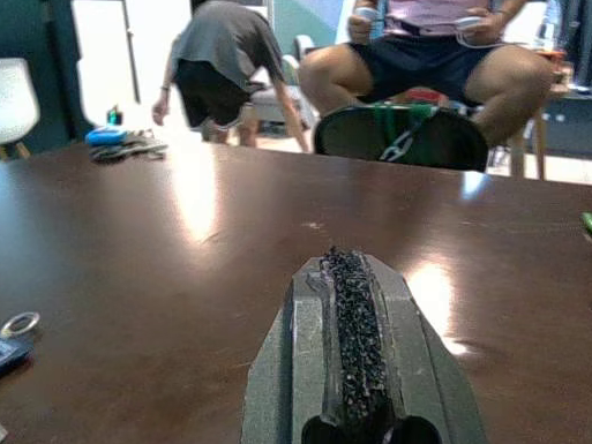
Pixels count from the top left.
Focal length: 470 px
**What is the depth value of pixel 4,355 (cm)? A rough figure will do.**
Roughly 31 cm

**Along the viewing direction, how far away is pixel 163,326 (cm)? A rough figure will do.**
Roughly 35 cm

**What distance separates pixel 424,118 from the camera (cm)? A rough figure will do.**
Roughly 102 cm

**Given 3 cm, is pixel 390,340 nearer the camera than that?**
No

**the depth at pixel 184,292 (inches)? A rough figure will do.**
Roughly 16 in

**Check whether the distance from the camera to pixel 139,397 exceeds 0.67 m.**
No

